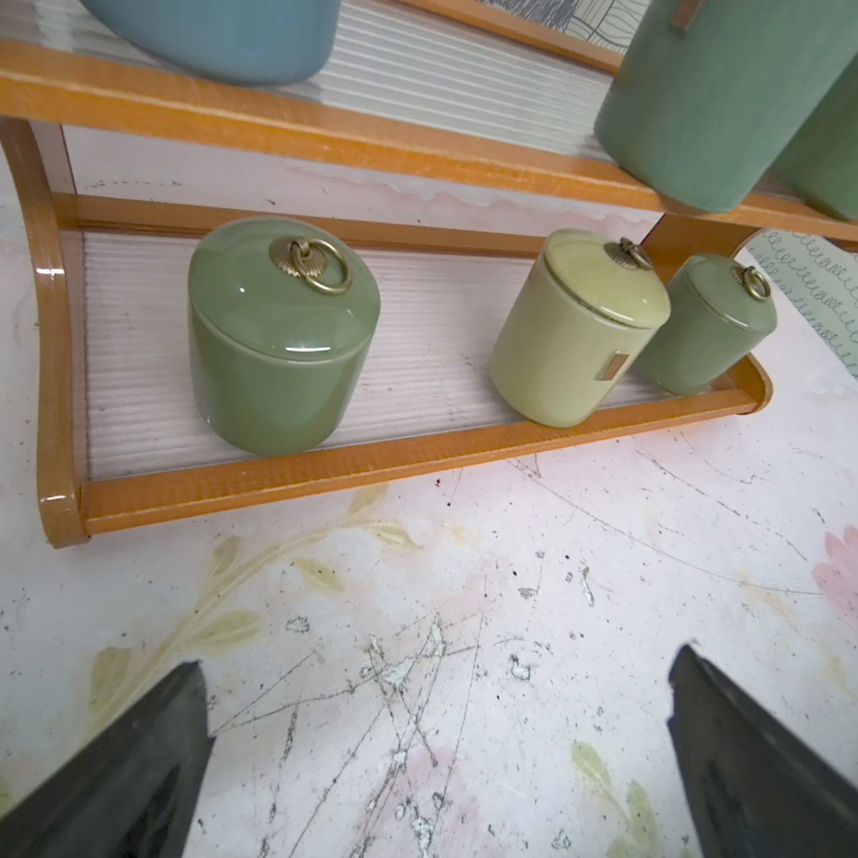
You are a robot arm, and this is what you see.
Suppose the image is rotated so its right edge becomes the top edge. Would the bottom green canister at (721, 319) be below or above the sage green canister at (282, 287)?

above

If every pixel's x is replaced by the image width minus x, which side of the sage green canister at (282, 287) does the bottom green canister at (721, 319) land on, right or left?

left

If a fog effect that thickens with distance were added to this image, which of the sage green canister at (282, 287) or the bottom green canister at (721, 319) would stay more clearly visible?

the sage green canister

